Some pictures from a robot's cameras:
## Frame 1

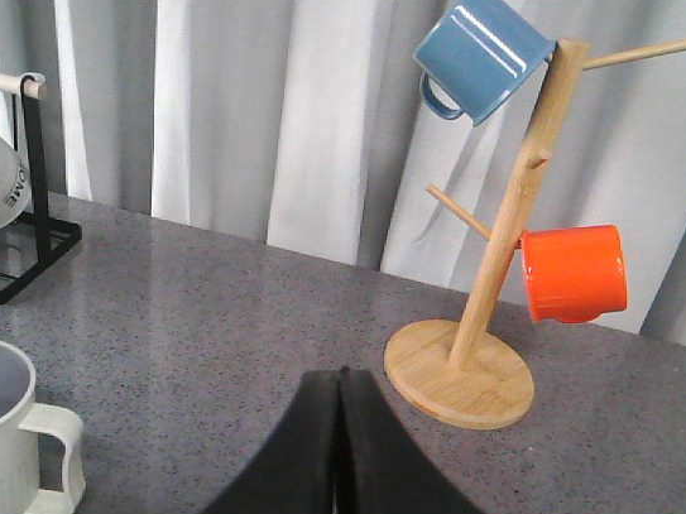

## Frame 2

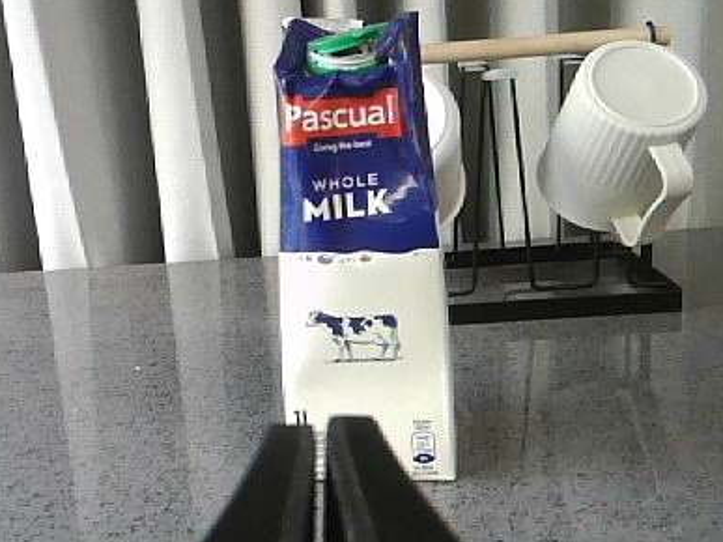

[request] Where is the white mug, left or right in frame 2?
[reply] Right
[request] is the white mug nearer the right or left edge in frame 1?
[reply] Left
